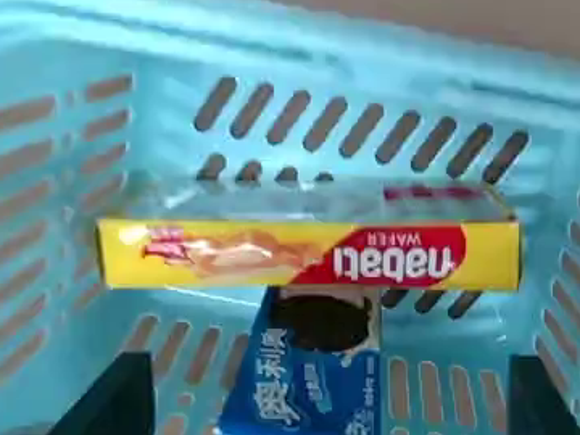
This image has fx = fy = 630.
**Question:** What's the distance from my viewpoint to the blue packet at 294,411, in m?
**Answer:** 0.248

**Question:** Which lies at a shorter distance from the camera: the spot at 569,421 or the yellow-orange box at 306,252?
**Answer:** spot at 569,421

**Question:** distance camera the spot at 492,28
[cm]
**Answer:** 33.6

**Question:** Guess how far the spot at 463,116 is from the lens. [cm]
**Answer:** 35.5

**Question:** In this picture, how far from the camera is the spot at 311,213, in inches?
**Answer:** 12.1

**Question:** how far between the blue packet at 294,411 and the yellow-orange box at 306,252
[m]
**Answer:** 0.073

